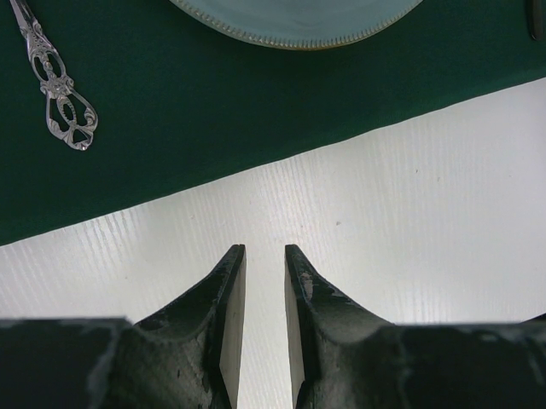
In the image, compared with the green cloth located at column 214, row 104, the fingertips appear lower.
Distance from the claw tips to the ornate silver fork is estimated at 0.144 meters.
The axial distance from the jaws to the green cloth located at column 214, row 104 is 0.102 meters.
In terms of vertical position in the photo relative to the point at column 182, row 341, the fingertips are further up.
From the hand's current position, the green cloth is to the left.
